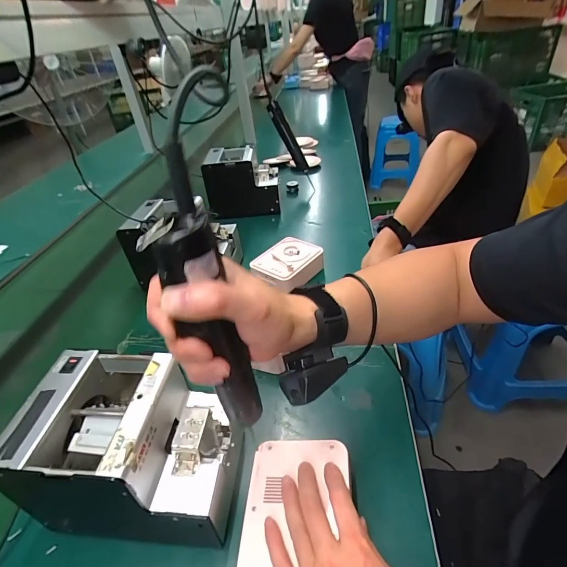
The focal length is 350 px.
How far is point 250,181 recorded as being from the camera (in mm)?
855

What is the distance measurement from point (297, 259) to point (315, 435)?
0.325 meters

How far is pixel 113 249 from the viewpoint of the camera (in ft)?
2.429

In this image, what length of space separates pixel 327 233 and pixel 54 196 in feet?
3.181

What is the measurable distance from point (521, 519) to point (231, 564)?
31.3cm

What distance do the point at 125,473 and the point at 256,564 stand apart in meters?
0.138

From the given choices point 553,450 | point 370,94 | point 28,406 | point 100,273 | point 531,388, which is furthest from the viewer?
point 370,94

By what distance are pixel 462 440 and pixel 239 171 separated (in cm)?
106.2

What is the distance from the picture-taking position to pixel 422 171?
2.257 ft

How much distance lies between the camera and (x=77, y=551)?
345mm

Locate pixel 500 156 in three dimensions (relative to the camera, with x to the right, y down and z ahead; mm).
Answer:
(509, -298, 812)

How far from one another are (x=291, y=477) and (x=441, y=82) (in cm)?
83.6

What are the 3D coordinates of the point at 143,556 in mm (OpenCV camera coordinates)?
(-137, 267, 339)

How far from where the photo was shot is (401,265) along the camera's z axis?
0.364m

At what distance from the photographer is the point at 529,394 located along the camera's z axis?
111.7 cm

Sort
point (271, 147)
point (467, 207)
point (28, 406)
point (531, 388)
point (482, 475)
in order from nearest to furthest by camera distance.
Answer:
point (28, 406) → point (482, 475) → point (467, 207) → point (531, 388) → point (271, 147)

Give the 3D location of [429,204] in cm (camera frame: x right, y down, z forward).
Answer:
(28.2, -15.3, 66.9)

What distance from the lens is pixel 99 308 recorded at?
72.6 centimetres

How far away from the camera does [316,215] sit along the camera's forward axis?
0.892 m

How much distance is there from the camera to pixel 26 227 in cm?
101.1

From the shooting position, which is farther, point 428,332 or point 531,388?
point 531,388

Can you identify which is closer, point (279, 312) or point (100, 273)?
point (279, 312)

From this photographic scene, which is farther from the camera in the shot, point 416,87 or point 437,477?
point 416,87
